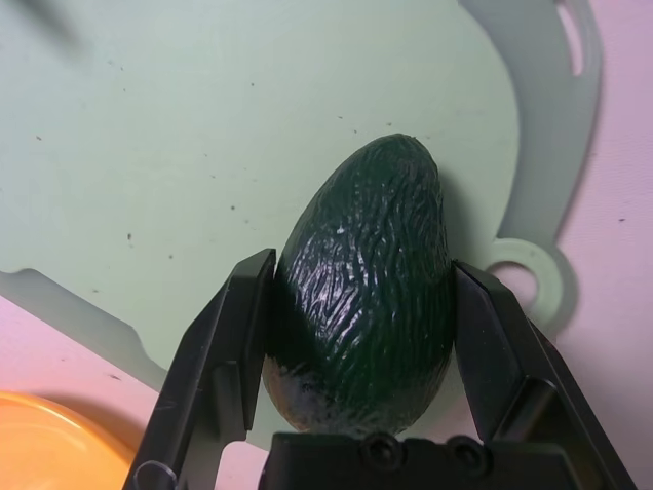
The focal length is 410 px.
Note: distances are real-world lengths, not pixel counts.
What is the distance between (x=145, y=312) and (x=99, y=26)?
0.13 m

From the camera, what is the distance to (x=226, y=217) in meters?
0.17

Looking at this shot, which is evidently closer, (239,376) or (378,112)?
(239,376)

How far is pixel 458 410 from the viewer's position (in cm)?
15.0

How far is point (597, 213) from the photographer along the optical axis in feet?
0.43

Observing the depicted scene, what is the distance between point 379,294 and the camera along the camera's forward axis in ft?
0.31

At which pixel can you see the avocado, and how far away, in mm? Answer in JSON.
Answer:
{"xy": [363, 296], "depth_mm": 94}

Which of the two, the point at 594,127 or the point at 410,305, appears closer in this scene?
the point at 410,305

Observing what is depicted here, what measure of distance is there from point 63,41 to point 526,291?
0.22 m

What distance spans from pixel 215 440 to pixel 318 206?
0.191ft

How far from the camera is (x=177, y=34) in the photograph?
16.7 cm

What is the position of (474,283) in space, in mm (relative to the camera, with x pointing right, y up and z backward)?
(38, -10, -103)

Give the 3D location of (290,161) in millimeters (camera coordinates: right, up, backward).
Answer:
(-14, 32, -158)

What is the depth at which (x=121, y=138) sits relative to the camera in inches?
7.09

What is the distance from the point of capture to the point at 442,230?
4.22 inches

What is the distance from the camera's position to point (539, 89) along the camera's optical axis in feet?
0.43

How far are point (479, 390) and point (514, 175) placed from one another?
0.07 m

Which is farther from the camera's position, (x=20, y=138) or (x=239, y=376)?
(x=20, y=138)
